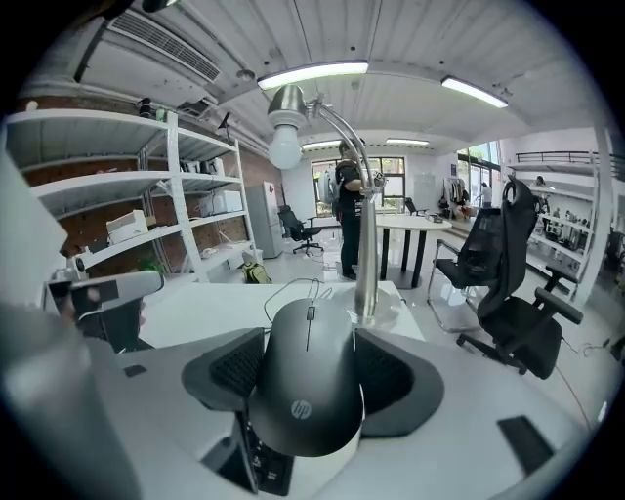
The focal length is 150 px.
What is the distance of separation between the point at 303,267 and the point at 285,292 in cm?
196.9

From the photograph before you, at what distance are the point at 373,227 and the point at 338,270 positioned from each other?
78.06 inches

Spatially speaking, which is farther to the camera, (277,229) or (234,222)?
(277,229)

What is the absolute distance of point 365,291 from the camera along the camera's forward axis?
0.26 m

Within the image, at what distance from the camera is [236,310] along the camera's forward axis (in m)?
0.35

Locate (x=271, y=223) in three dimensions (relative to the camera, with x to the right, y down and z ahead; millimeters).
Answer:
(-741, -595, 2675)

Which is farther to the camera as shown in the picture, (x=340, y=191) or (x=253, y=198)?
(x=253, y=198)

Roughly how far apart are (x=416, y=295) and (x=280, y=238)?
2.62 m

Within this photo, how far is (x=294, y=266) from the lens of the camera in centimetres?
242.8

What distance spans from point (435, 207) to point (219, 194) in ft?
20.91

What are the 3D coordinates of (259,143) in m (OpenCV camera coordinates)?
(-1.069, -2.292, 2.500)

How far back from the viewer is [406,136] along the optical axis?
274.0cm

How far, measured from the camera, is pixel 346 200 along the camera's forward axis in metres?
1.46

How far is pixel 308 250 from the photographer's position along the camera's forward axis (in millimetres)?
3058

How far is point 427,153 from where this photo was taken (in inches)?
148.30

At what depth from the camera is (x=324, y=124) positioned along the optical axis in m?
2.70

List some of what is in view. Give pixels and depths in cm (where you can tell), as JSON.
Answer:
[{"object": "person", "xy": [349, 220], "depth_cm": 151.9}, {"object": "dark grey mouse", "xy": [308, 376]}]

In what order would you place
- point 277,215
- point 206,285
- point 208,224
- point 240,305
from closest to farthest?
point 240,305, point 206,285, point 208,224, point 277,215
